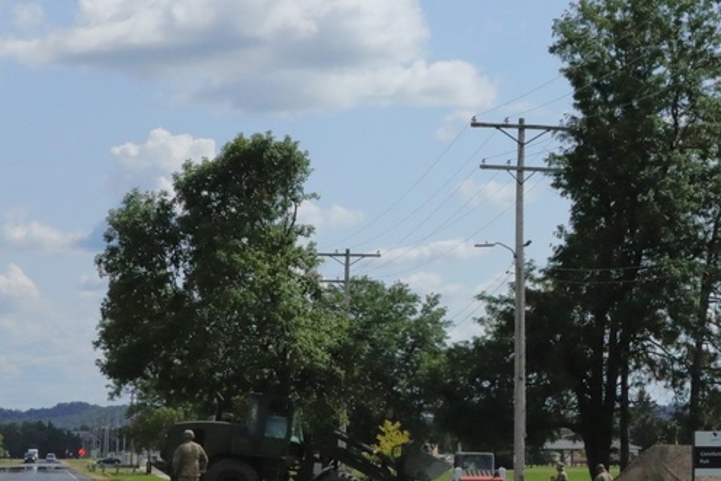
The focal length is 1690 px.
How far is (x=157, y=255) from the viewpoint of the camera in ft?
215

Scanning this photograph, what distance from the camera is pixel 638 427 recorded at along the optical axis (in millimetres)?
67182

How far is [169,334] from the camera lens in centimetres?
6218

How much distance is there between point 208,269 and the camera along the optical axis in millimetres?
62101

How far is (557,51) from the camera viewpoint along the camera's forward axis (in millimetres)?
60549

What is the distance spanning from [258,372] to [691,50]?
1928 centimetres

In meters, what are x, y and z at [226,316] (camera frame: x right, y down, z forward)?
(-4.74, 2.67, 60.19)

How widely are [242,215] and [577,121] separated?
523 inches

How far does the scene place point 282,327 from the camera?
198ft

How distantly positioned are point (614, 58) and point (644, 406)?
1270 cm

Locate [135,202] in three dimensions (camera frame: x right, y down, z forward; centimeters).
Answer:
(-866, -146, 6594)

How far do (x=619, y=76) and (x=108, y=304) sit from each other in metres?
22.1

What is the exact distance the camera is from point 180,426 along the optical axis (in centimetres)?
4873

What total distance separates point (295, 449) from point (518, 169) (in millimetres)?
10615

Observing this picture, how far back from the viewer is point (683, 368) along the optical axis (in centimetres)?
5946

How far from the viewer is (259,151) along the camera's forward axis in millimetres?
64319

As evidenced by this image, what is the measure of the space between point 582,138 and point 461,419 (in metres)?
11.5

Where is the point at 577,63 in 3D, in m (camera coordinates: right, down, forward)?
(7.74, -6.32, 60.11)
